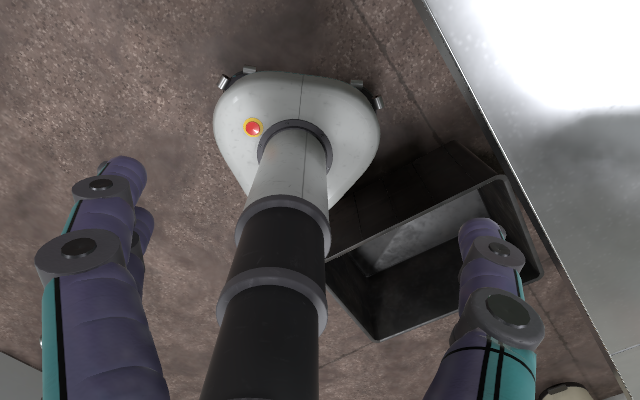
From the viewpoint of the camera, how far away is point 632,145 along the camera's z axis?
11.08 inches

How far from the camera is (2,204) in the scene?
3.891ft

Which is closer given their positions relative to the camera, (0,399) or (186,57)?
(186,57)

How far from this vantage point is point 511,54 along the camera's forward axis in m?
0.244

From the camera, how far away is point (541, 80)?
9.99 inches

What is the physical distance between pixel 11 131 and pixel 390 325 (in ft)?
4.560

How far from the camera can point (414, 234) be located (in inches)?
49.76

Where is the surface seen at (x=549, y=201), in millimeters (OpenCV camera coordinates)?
(215, 1, 309)

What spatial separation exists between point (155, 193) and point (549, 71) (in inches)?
46.92

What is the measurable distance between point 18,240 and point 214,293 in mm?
761

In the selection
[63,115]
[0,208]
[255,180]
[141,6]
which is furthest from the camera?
[0,208]

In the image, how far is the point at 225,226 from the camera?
4.079 ft

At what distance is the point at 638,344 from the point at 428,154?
0.747m

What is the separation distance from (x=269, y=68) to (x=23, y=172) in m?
0.922

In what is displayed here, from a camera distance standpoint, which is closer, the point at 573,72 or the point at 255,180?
the point at 573,72

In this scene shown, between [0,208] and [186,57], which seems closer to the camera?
[186,57]

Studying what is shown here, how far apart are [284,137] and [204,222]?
0.657 m

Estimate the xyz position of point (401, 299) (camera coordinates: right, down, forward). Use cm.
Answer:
(29.5, 36.0, 119.6)

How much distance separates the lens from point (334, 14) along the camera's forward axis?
0.893 m

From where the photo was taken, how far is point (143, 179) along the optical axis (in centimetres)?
8.5

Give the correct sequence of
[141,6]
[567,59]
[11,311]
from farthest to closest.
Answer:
[11,311] → [141,6] → [567,59]

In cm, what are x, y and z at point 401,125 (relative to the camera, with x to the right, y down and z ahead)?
(25.9, -23.7, 105.1)

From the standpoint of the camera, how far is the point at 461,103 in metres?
1.018
